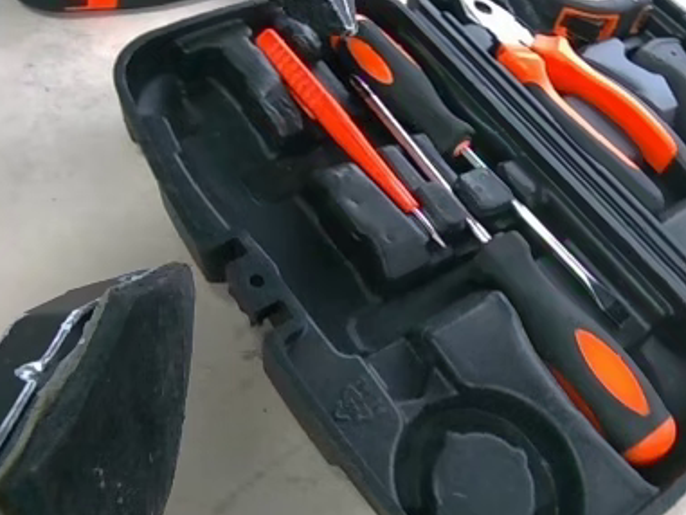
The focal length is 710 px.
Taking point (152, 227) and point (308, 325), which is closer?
point (308, 325)

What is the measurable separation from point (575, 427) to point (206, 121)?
176 mm

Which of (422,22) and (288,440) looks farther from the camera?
(422,22)

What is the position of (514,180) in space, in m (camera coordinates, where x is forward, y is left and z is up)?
(0.281, -0.068, 0.031)

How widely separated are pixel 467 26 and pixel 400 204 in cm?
11.1

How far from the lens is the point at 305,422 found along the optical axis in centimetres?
22.4

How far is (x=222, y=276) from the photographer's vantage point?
0.810 ft

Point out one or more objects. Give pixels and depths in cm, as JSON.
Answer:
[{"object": "slim orange tester screwdriver", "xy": [324, 110], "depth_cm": 28.0}]

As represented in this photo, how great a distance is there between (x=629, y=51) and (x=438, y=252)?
0.178 metres

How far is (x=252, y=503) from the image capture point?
0.715 ft

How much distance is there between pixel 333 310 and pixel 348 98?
9.7cm

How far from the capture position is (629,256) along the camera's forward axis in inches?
10.43

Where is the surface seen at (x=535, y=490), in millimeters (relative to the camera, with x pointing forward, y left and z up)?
(217, -58, -70)

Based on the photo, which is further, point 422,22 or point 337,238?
point 422,22

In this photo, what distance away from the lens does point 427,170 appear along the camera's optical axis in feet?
0.913

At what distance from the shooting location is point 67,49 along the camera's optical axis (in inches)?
11.92

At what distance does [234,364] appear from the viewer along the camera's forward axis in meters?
0.240

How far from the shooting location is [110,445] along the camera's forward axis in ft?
0.240
